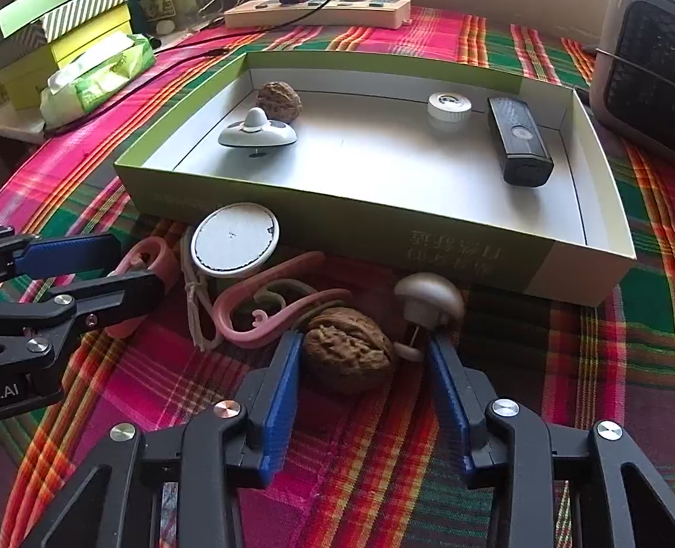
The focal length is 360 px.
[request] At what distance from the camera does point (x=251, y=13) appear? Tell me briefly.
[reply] Maybe 0.383 m.
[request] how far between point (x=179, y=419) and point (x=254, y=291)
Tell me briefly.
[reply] I get 0.058 m.
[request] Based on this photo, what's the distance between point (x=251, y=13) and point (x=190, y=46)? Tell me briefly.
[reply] It's about 0.093 m.
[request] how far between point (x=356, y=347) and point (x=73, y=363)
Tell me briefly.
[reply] They're about 0.136 m apart.
